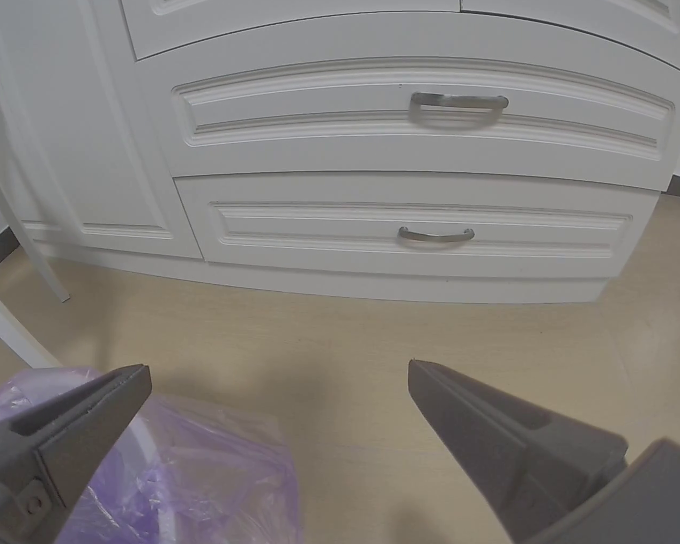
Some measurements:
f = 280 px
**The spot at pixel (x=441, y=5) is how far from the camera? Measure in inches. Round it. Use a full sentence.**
The spot at pixel (x=441, y=5) has a depth from the camera of 8 inches.

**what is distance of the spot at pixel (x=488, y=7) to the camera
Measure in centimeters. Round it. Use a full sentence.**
The depth of the spot at pixel (x=488, y=7) is 20 centimeters.

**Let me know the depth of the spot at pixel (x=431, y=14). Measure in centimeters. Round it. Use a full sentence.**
The spot at pixel (x=431, y=14) sits 21 centimeters from the camera.

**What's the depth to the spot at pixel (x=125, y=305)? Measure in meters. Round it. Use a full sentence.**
The distance from the camera to the spot at pixel (x=125, y=305) is 0.50 meters.

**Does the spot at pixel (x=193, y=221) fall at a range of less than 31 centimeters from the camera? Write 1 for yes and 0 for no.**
0

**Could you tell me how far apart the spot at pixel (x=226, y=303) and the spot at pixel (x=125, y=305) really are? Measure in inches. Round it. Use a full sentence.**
The estimated distance from the spot at pixel (x=125, y=305) to the spot at pixel (x=226, y=303) is 10 inches.

